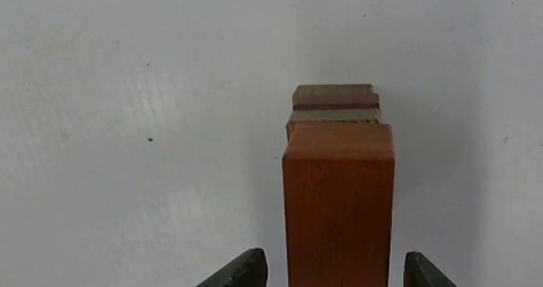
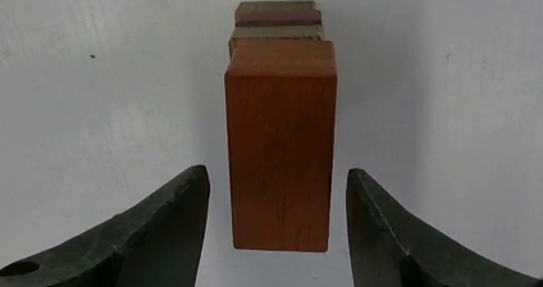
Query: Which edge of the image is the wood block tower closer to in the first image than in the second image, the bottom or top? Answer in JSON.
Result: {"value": "bottom"}
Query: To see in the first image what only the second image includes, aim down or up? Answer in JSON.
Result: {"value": "down"}
